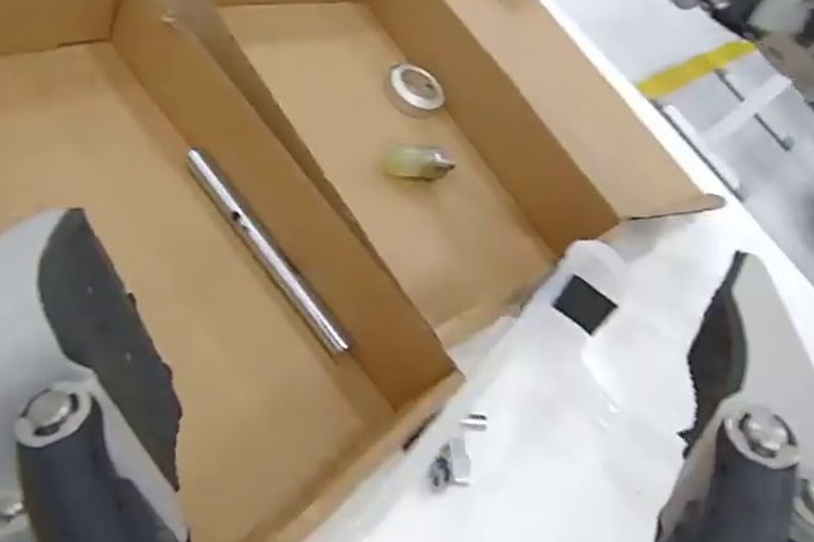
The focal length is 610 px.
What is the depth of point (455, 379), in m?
0.305
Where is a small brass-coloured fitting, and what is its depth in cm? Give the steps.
Pixel: (415, 165)
Opposite edges: (383, 159), (455, 166)
Span in pixels = sqrt((455 - 383)**2 + (166 - 159)**2) = 72 px
Real span ~ 5.5 cm
Depth = focal length * real span / span in pixels = 610 * 5.5 / 72 = 46.6 cm
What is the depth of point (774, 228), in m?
2.269
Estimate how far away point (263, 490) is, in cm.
28.9
